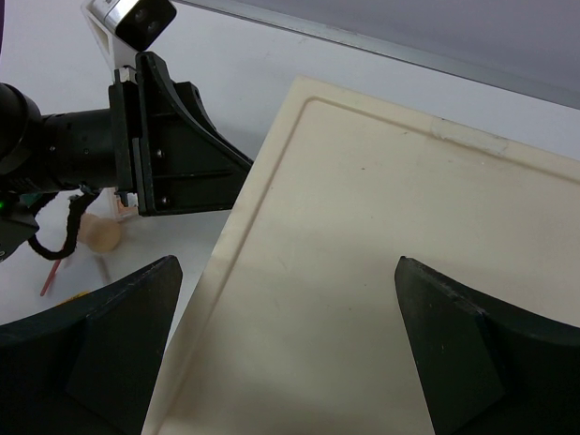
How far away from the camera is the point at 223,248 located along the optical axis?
0.519 feet

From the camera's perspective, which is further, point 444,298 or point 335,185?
point 335,185

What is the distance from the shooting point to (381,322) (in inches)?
5.82

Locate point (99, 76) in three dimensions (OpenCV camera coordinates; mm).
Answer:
(-250, -186, 476)

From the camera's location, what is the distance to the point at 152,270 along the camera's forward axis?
12.4 cm

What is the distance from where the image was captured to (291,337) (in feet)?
0.49

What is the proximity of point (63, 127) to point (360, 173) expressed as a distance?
20.3 centimetres

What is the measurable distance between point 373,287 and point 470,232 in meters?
0.05

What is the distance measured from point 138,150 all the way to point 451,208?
0.18 m

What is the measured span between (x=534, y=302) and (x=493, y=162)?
0.197 ft

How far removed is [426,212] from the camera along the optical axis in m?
0.16

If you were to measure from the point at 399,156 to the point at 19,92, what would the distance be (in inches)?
9.41

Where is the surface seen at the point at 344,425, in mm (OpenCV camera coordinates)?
(20, 78, 138)

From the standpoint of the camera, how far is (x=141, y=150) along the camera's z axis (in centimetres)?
22.3

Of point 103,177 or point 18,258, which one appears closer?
point 103,177

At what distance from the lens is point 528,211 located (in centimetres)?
15.5

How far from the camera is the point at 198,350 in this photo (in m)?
0.15

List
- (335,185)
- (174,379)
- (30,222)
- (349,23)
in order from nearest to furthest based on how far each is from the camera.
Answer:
1. (174,379)
2. (335,185)
3. (30,222)
4. (349,23)

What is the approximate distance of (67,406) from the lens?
0.247 ft

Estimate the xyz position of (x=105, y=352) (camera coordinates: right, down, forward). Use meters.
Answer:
(-0.046, 0.034, 0.091)

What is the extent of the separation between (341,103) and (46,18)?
1.806ft

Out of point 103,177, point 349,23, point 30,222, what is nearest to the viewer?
point 103,177
